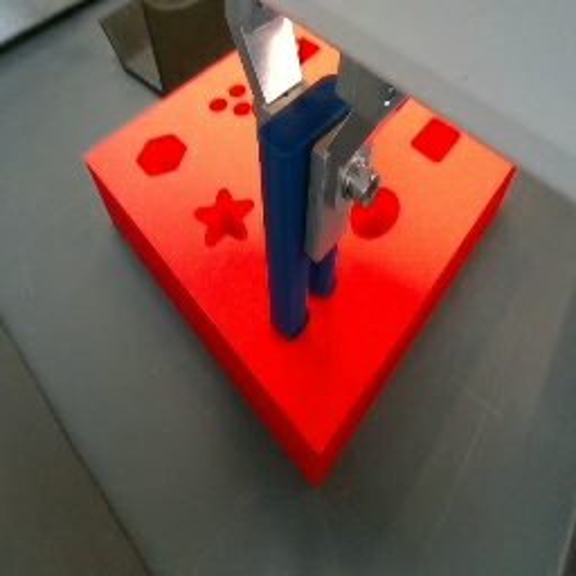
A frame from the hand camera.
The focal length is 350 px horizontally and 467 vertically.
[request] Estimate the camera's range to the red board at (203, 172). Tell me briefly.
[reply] 9.6 inches from the camera.
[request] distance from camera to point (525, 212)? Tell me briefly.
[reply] Depth: 11.1 inches.
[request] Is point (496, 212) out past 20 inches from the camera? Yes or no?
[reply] No
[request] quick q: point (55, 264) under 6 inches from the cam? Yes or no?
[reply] No
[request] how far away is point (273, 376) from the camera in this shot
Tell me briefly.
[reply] Approximately 6.9 inches.
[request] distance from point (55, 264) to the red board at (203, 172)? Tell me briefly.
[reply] About 5.4 inches, straight-line.
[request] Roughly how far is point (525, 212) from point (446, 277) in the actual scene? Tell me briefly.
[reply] ~4.6 inches
